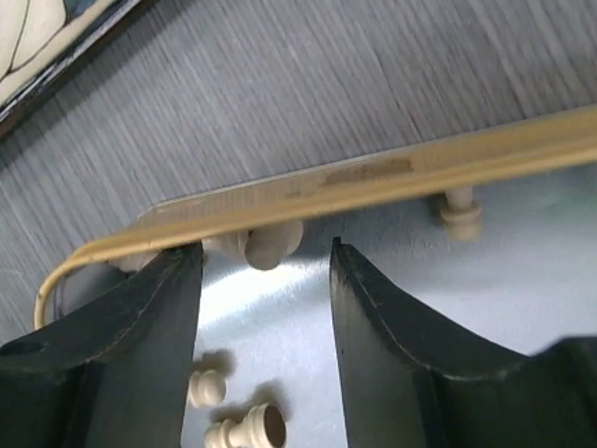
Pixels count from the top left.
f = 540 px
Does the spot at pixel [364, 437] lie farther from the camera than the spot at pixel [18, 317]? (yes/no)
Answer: No.
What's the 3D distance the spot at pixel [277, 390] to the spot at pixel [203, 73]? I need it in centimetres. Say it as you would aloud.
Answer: Eleven centimetres.
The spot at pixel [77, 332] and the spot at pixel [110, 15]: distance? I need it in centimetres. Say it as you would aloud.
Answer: Ten centimetres.
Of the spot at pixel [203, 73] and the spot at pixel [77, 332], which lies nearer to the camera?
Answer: The spot at pixel [77, 332].
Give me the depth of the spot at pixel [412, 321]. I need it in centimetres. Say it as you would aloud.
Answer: Nine centimetres.
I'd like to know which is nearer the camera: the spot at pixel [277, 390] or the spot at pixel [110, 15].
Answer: The spot at pixel [110, 15].
